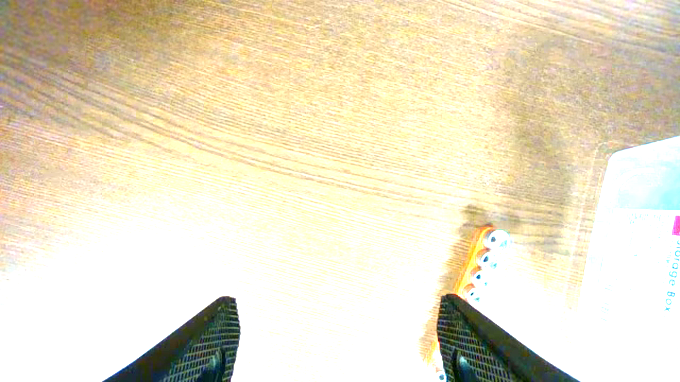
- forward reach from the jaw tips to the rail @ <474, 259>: 14.1 centimetres
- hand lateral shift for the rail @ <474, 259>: 10.1 centimetres to the right
